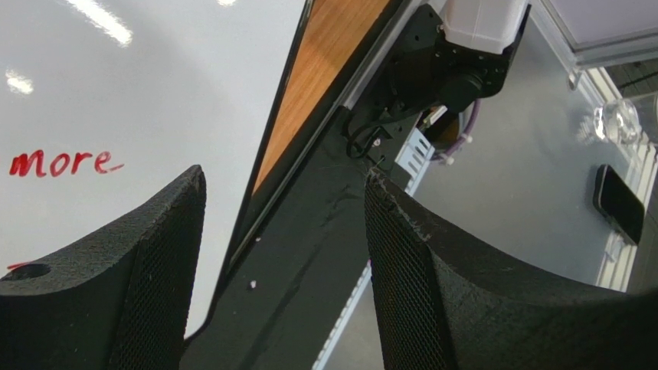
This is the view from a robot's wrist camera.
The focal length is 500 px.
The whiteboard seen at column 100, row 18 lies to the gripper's left.
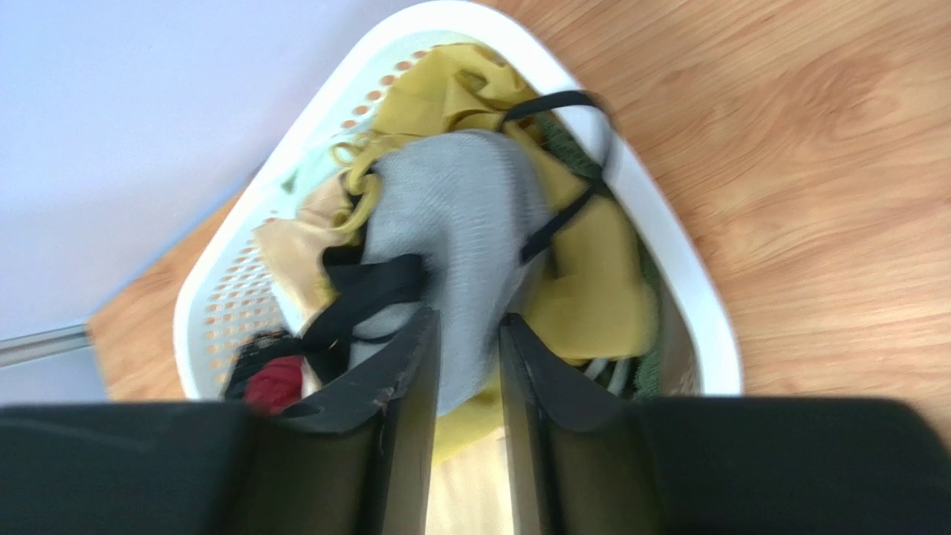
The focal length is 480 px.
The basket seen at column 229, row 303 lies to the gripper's left.
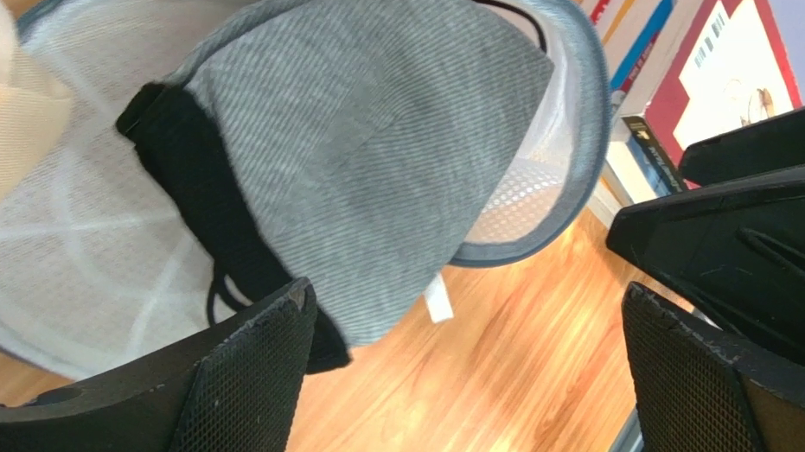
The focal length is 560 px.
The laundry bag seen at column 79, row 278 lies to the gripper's left.
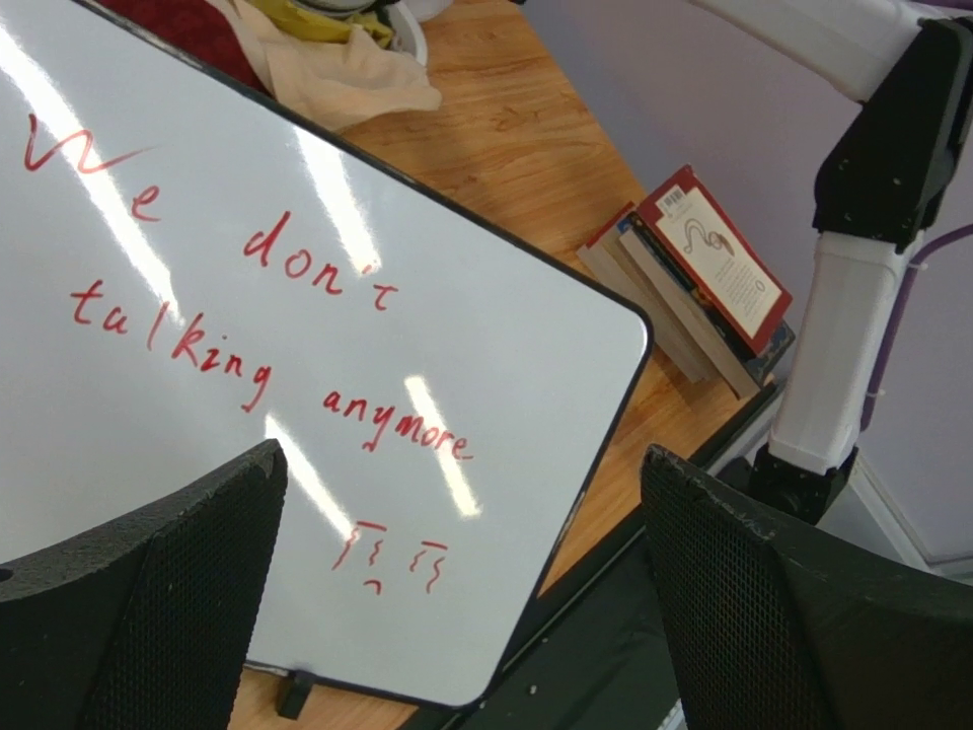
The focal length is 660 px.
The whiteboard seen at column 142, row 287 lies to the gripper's left.
